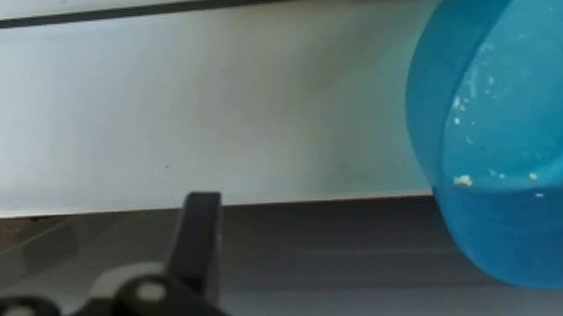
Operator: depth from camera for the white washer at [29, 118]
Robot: ~319 mm
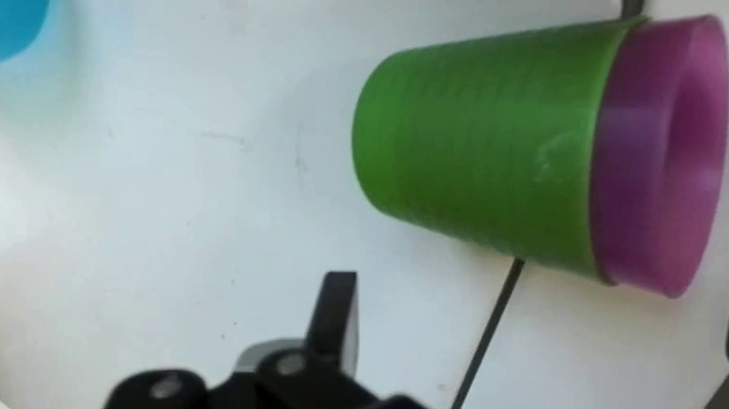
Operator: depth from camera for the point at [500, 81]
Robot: ~178 mm
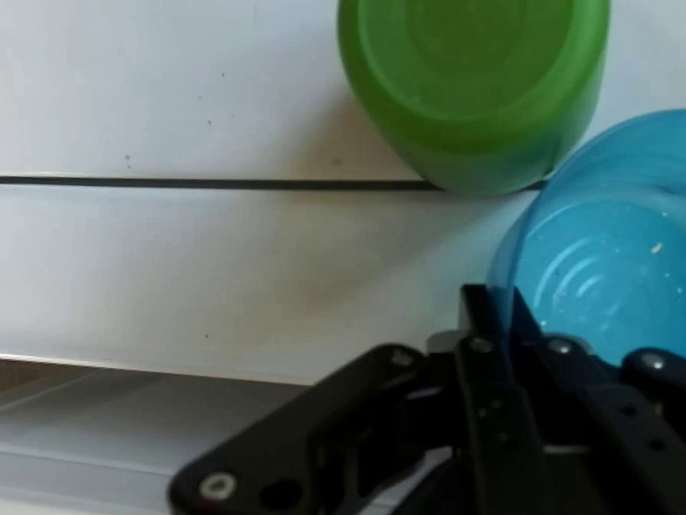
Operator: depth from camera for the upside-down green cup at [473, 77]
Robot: ~113 mm
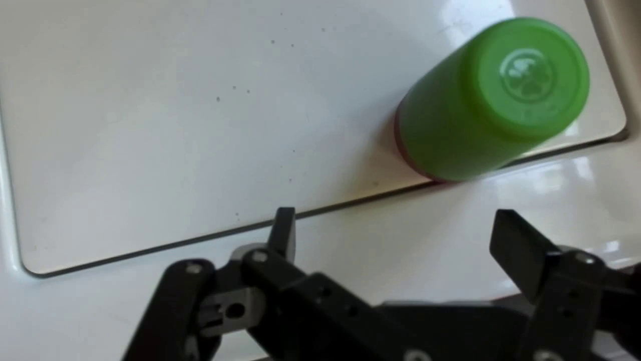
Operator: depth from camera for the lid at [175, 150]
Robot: ~256 mm
